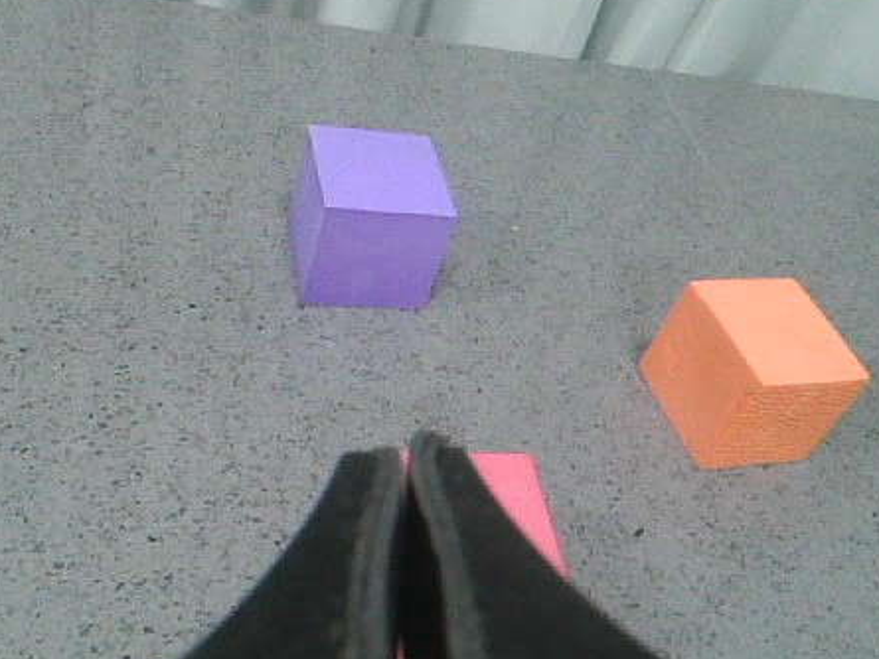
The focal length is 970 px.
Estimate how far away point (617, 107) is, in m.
0.66
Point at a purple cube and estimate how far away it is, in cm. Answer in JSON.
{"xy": [370, 219], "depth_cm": 41.9}
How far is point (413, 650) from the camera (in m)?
0.10
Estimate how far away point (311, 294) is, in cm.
44.7
